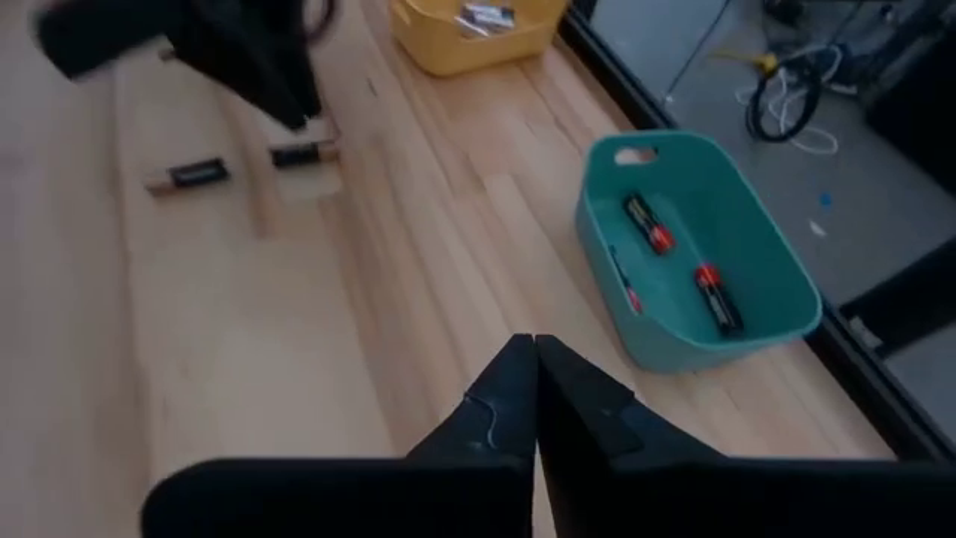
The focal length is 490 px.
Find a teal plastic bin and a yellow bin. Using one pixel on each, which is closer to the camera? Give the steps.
Teal plastic bin: pixel (692, 186), depth ~ 34.4 cm
Yellow bin: pixel (450, 53), depth ~ 40.1 cm
Compare the depths: 34.4 < 40.1
Answer: teal plastic bin
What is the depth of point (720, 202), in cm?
32.6
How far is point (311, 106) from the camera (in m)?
0.309
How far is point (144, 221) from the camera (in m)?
0.302
